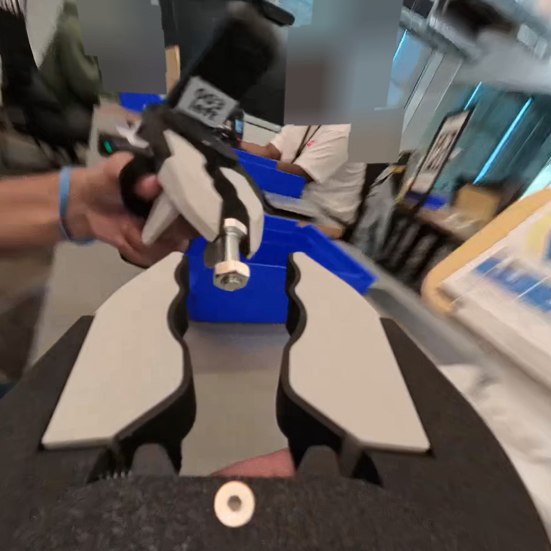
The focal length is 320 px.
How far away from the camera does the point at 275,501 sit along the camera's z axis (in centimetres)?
4.9

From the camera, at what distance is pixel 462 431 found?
0.068 metres

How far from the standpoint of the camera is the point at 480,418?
0.233 feet

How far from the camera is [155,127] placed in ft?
0.645

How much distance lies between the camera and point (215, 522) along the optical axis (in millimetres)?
46

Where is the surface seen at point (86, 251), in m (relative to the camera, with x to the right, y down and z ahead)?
(-0.298, -0.038, 0.476)

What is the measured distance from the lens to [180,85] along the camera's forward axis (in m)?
0.239

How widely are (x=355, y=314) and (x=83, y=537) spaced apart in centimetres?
7.8

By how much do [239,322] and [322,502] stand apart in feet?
1.366

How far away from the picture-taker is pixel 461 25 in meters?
5.061

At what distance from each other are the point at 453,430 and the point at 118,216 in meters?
0.265

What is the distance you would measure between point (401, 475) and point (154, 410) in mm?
48

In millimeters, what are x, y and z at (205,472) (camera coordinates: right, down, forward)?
(-60, 164, 262)

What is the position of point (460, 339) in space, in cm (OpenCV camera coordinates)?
(35.9, 12.7, 68.8)

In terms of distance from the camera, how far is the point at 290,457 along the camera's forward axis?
10.83 inches

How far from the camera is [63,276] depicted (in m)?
0.407
